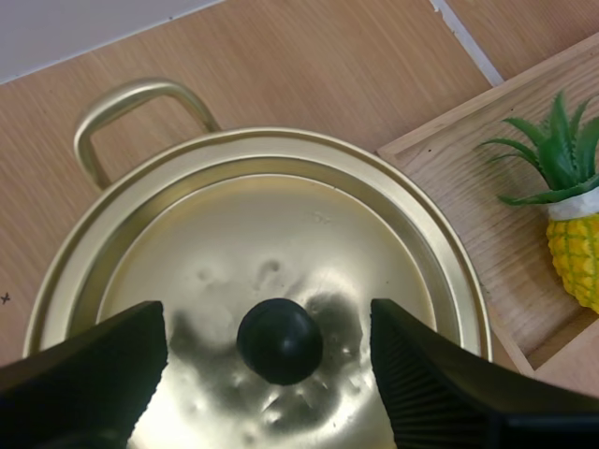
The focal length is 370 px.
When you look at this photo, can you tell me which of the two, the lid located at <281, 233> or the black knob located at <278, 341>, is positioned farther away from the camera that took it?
The lid
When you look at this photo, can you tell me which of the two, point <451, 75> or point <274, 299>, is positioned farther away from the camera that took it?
Point <451, 75>
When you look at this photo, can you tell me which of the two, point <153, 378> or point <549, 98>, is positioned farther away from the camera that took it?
Point <549, 98>
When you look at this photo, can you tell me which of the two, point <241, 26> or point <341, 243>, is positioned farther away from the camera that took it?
Point <241, 26>
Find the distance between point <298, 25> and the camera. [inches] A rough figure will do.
10 in
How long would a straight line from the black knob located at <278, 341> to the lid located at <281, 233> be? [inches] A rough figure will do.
2 in
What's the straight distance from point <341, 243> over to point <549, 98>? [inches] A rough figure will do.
9 in
